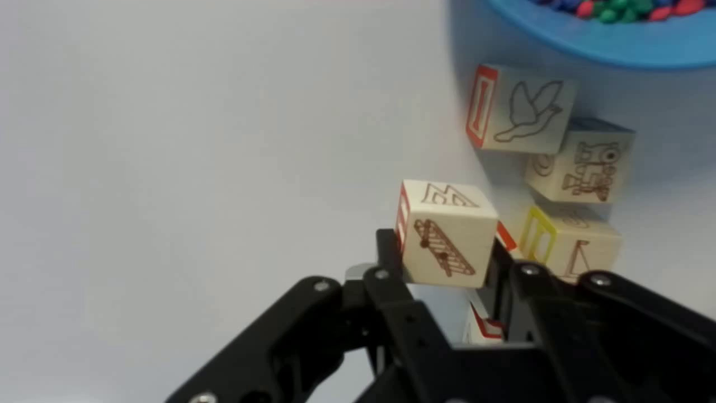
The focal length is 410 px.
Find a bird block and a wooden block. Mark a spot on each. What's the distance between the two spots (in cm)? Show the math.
Bird block: at (528, 111), depth ≈ 15.3 cm
Wooden block: at (447, 246), depth ≈ 14.1 cm
Offset across the image ≈ 5.9 cm
Depth offset = 15.3 − 14.1 = 1.2 cm
Straight-line distance = √(offset across the image² + depth offset²) = √(5.9² + 1.2²) = 6.0 cm
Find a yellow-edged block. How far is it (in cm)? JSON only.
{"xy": [576, 240], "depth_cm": 17.6}
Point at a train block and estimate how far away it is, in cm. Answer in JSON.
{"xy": [584, 162], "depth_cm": 16.2}
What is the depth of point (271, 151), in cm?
19.0
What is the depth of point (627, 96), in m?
0.178
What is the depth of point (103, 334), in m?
0.239
